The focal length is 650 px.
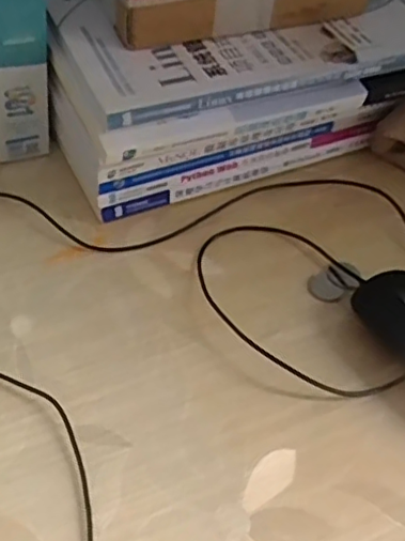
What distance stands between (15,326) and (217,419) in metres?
0.132

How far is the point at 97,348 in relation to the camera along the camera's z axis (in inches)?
15.08

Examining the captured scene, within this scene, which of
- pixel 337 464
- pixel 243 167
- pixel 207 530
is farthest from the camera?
pixel 243 167

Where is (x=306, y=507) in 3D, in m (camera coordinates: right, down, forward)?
(0.052, 0.121, 0.348)

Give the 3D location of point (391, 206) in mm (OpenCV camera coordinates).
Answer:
(132, -46, 475)

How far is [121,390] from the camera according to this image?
0.369 m

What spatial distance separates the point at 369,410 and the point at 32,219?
0.794 ft

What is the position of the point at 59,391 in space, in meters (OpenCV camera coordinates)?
(-0.082, 0.068, 0.363)

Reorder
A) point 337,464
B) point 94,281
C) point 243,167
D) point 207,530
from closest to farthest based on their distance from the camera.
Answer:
point 207,530 < point 337,464 < point 94,281 < point 243,167

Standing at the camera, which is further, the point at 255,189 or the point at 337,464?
the point at 255,189

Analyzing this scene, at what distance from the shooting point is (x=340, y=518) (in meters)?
0.347

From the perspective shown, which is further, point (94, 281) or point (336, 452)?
point (94, 281)

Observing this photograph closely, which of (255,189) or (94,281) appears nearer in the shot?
(94,281)

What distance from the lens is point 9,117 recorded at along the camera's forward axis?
437 millimetres

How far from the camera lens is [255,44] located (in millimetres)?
420

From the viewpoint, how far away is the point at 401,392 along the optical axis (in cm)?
38.8

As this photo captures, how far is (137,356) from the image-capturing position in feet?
1.260

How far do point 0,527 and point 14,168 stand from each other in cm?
25.7

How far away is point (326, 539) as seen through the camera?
1.114ft

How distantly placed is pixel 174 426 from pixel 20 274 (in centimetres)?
13.9

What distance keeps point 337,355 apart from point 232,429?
8.4 centimetres

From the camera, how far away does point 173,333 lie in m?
0.397

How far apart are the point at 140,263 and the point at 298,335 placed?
0.361ft
